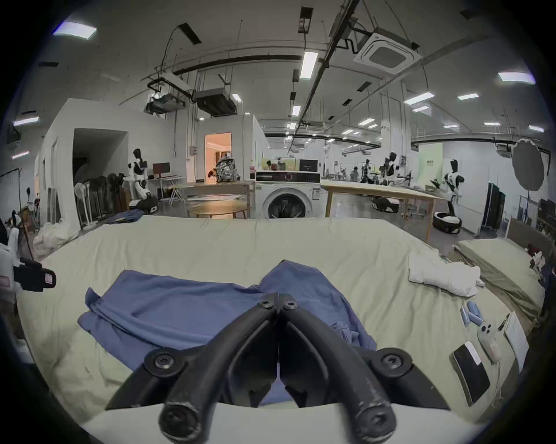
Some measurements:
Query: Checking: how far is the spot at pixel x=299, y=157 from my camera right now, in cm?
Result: 750.5 centimetres
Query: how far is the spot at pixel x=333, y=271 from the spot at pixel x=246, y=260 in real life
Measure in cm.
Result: 27.7 centimetres
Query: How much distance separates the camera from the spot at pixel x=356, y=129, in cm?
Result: 658.6 centimetres
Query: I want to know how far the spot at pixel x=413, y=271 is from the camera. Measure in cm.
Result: 39.6 centimetres
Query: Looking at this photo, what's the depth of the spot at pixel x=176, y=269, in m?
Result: 0.444 metres
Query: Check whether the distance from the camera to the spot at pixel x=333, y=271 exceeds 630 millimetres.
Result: No
